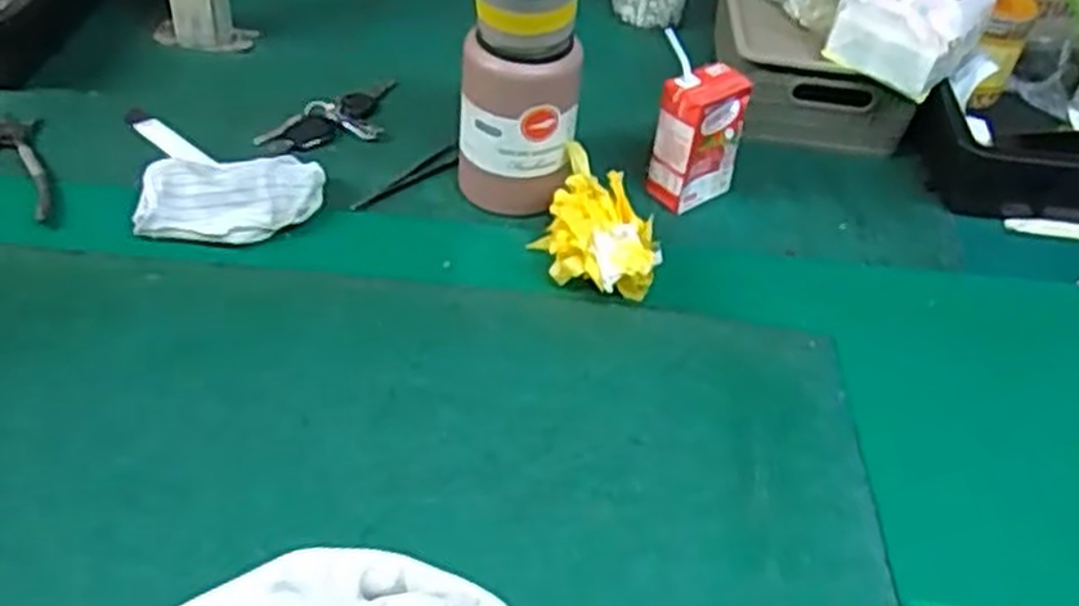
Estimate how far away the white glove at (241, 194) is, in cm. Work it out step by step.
Edges: (136, 203), (324, 199)
Physical span ≈ 13.8 cm
Apparent span = sqrt((324 - 136)^2 + (203 - 199)^2) = 188 px
Focal length ≈ 980 px
Distance = focal length * physical span / apparent span = 980 * 13.8 / 188 = 71.9 cm
